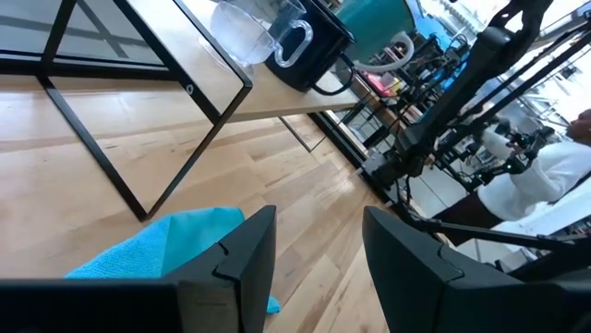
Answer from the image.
Relative to the gripper, the cloth located at (181, 235) is on the left.
Centering the tool tip on the handle located at (298, 23) calls for a sideways translation of 1.0 centimetres left.
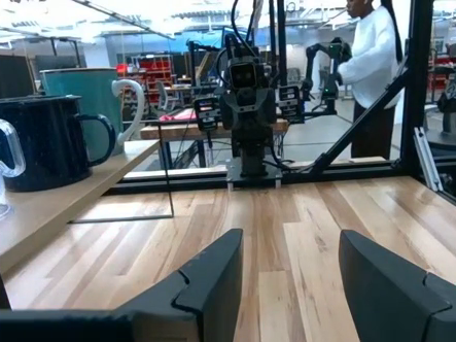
Relative to the gripper, the black mug located at (45, 118) is on the left.
